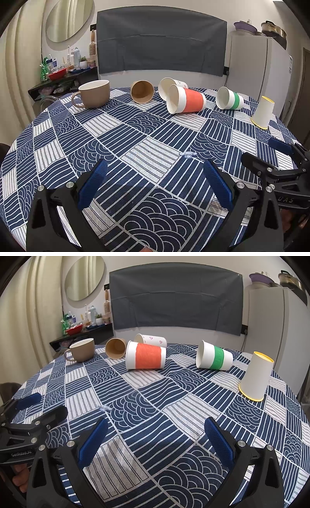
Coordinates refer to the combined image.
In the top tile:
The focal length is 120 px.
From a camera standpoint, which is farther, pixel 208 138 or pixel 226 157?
pixel 208 138

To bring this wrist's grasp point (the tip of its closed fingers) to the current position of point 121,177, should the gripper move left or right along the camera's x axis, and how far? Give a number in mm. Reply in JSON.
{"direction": "left", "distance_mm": 46}

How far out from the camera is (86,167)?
15.7cm

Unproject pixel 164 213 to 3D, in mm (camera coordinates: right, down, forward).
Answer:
(12, 101, 111)

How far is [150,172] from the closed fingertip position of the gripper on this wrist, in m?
0.044

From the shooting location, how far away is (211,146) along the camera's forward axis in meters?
0.203

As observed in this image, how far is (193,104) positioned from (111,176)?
236 millimetres

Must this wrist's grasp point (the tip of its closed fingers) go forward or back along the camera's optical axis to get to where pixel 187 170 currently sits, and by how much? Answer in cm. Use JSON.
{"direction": "forward", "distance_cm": 3.5}

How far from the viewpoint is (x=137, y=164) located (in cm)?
17.2

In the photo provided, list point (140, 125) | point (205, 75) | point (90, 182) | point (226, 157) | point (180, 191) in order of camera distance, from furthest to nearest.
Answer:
point (205, 75), point (140, 125), point (226, 157), point (180, 191), point (90, 182)

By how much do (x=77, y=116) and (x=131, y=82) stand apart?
30.42 inches

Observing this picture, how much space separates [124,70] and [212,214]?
3.415ft

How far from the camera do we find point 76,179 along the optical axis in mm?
137

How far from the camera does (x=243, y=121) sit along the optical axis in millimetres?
288

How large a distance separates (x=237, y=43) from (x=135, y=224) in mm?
1334

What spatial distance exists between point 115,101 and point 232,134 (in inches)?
13.34

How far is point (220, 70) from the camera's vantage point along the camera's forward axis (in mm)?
937

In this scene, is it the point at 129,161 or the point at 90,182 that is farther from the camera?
the point at 129,161

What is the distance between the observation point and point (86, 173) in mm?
79

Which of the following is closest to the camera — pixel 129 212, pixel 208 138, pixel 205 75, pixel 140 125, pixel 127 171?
pixel 129 212

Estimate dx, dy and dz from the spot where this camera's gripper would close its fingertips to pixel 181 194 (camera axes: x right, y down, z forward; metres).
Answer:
(0.035, 0.053, 0.001)

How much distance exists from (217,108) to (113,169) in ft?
1.118

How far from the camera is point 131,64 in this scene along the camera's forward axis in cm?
88.2

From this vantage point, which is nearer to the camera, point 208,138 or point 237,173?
point 237,173

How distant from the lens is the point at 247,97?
0.485 m

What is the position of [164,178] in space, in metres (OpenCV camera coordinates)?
(0.014, 0.072, 0.154)

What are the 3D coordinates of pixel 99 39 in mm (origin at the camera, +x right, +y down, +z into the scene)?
(-454, -720, 725)
